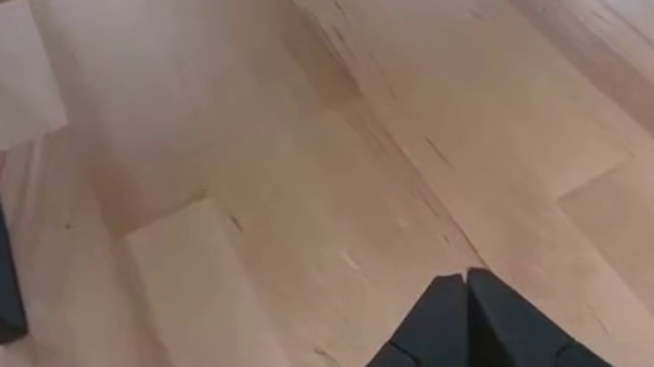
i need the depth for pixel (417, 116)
29.1 cm
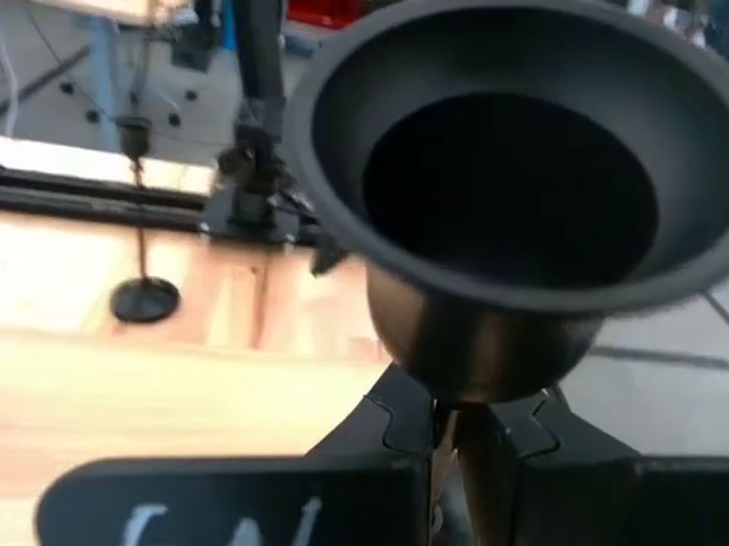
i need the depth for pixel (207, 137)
266.7 cm
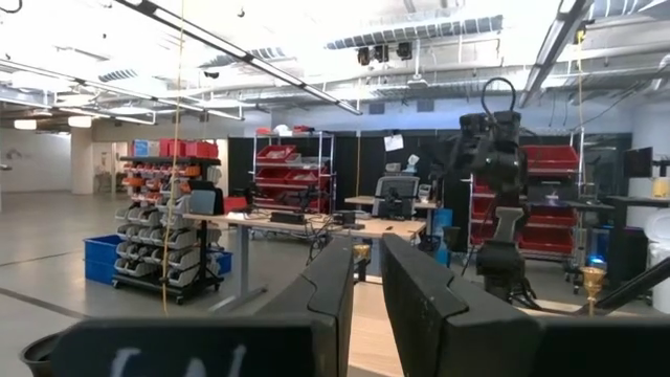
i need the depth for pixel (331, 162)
509.4 cm
